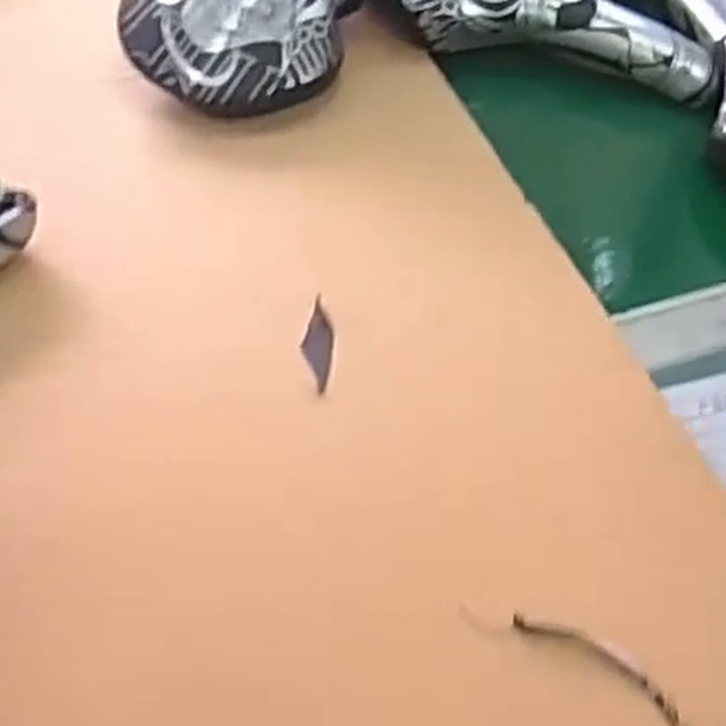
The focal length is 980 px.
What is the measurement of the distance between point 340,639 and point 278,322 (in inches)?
6.63

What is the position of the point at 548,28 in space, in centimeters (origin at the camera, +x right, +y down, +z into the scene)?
(12.6, -22.7, 64.3)

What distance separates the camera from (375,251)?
0.52 m

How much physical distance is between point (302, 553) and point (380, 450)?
0.06m

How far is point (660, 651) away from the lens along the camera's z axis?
0.38 meters

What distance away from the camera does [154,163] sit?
0.57 metres

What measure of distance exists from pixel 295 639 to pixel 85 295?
0.703ft

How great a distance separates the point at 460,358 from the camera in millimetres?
475

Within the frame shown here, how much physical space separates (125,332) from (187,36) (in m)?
0.21

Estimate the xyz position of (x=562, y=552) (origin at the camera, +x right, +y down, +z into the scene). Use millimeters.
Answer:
(85, 79, 409)

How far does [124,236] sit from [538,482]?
26.0 centimetres

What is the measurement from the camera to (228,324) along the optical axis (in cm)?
49.7

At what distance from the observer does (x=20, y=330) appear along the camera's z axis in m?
0.49

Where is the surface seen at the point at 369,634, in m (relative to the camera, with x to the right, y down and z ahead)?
(0.004, 0.107, 0.396)

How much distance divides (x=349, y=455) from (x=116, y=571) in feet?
0.36

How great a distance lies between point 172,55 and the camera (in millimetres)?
594

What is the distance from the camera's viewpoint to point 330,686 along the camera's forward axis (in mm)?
385

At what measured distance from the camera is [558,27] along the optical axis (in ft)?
2.11
